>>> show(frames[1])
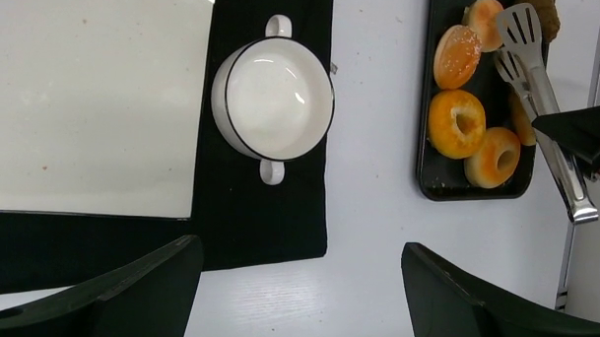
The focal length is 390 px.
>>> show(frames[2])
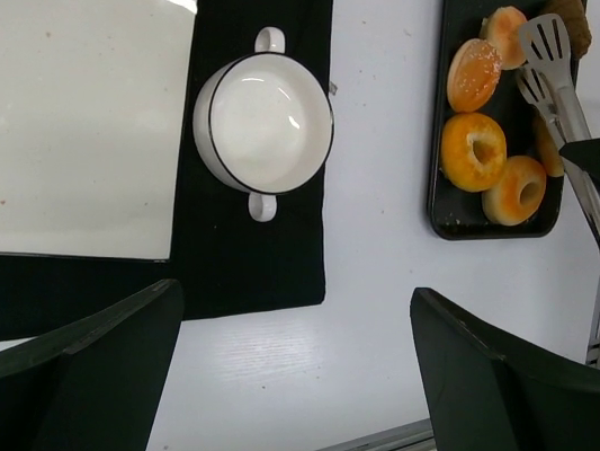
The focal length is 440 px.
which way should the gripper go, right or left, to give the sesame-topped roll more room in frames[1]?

left

